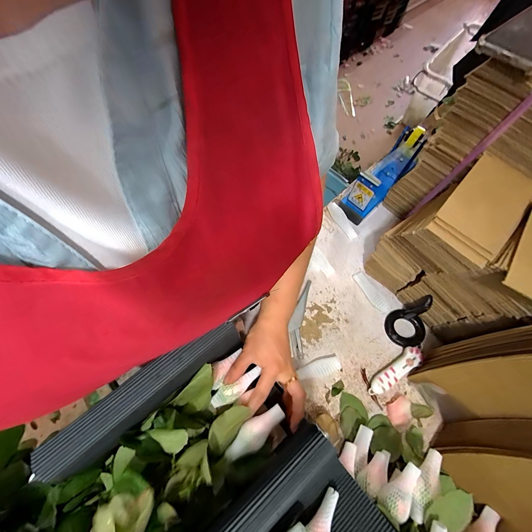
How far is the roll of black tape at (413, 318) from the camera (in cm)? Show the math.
Edges: (418, 299), (418, 347)
Actual span across the line of sight ≈ 8.3 cm
Span in pixels = 347 - 299 = 48 px
Focal length ≈ 250 px
Depth = focal length · actual span / span in pixels = 250 · 8.3 / 48 = 43.2 cm
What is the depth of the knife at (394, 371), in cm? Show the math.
Edges: (369, 394), (420, 349)
Actual span across the line of sight ≈ 11.7 cm
Span in pixels = √((420 - 369)² + (394 - 349)²) = 68 px
Depth = focal length · actual span / span in pixels = 250 · 11.7 / 68 = 43.0 cm
